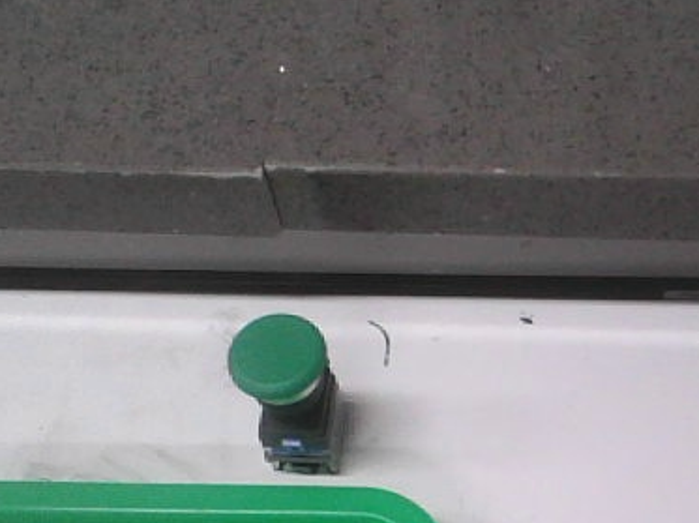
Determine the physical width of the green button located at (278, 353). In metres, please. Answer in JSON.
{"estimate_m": 0.037}
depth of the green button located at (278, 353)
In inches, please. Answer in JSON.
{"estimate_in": 13.9}
